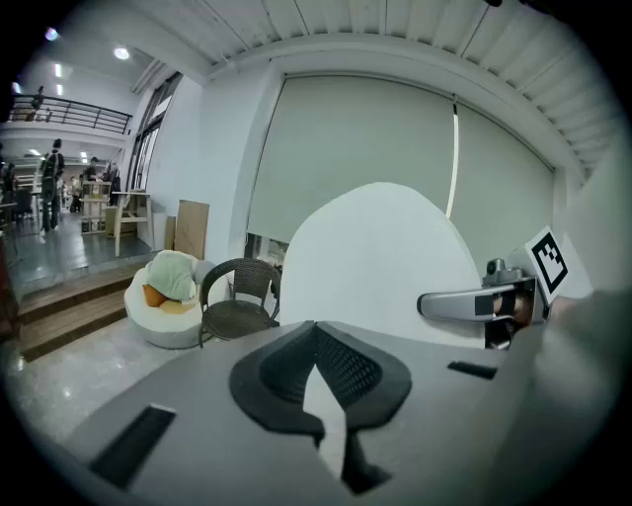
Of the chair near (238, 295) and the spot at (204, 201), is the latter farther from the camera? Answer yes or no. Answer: yes
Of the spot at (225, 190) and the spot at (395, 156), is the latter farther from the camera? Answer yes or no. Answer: no
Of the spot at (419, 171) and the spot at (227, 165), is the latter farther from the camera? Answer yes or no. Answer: yes
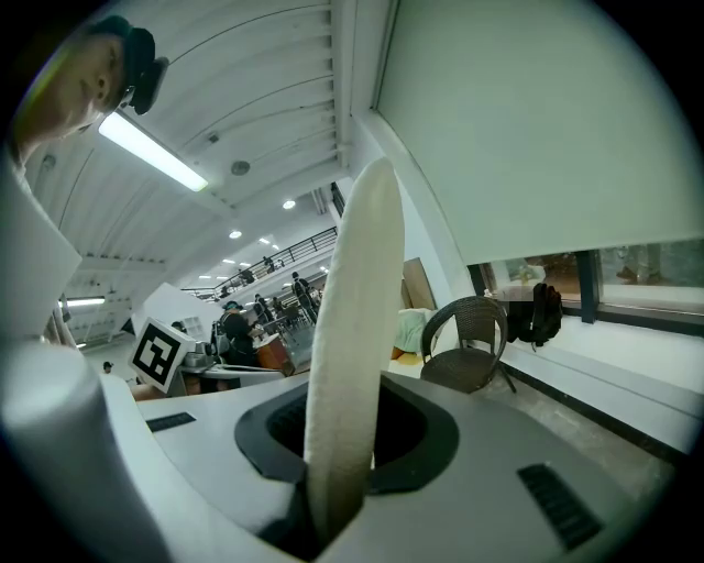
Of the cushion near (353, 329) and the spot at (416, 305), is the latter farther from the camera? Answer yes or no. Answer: yes
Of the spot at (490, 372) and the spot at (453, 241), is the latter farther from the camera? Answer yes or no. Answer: yes
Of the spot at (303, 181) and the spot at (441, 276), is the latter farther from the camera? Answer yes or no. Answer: no
